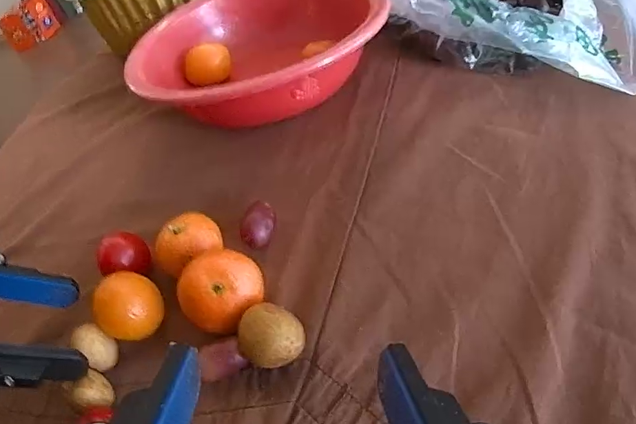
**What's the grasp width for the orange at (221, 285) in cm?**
3.8 cm

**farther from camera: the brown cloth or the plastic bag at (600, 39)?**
the plastic bag

